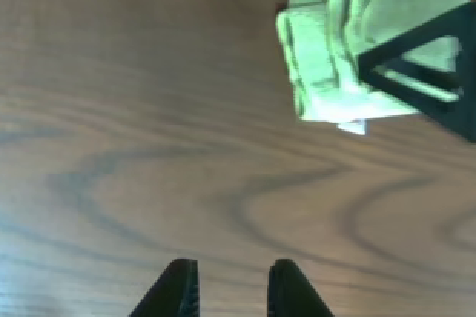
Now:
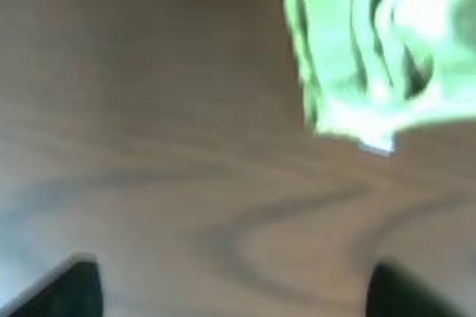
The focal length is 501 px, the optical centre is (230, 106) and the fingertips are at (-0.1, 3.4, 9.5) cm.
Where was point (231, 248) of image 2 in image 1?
[238, 210]
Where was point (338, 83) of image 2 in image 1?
[317, 84]
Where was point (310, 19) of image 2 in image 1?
[296, 36]
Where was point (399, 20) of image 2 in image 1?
[363, 35]
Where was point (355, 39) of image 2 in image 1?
[330, 50]
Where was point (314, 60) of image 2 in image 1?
[299, 67]
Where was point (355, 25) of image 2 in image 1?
[329, 40]
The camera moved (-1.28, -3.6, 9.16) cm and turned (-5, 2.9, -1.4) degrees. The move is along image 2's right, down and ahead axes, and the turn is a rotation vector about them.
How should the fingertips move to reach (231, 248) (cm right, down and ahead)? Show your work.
In image 1: (238, 210)
Lens distortion: small
Without the rotation = (238, 210) rotated by (5, -2.9, 1.4) degrees = (211, 165)
Disparity in y = 165 - 248 = -83 px
Pixels from centre = 165 - 106 = 59 px
Depth = (focal length · move down - pixels from centre · move ahead) / disparity = (501 · (-3.6) - 59 · 9.16) / (-83) = (-1803.6 - 540.44) / (-83) = -2344.04 / (-83) = 28.2 cm
Right of the camera = (x - centre x) · depth / focal length = (231 - 230) · 28.2 / 501 = 0.1 cm
Down from the camera = (y - centre y) · depth / focal length = (248 - 106) · 28.2 / 501 = 8.0 cm
Offset = (right, down, depth) - fingertips = (0.1, 8.0, 28.2) - (-0.1, 3.4, 9.5) = (0.2, 4.6, 18.7) cm
Would the fingertips close on that exact spot? no
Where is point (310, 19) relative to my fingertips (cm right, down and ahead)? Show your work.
In image 1: (296, 36)
Lens distortion: small
Without the rotation = (296, 36) rotated by (5, -2.9, 1.4) degrees = (273, -7)
Disparity in x = 273 - 310 = -37 px
Pixels from centre = 273 - 230 = 43 px
Depth = (focal length · move right - pixels from centre · move ahead) / disparity = (501 · (-1.28) - 43 · 9.16) / (-37) = (-641.28 - 393.88) / (-37) = -1035.16 / (-37) = 28.0 cm
Right of the camera = (x - centre x) · depth / focal length = (310 - 230) · 28.0 / 501 = 4.5 cm
Down from the camera = (y - centre y) · depth / focal length = (19 - 106) · 28.0 / 501 = -4.9 cm
Offset = (right, down, depth) - fingertips = (4.5, -4.9, 28.0) - (-0.1, 3.4, 9.5) = (4.6, -8.3, 18.5) cm
Would the fingertips close on that exact spot? no
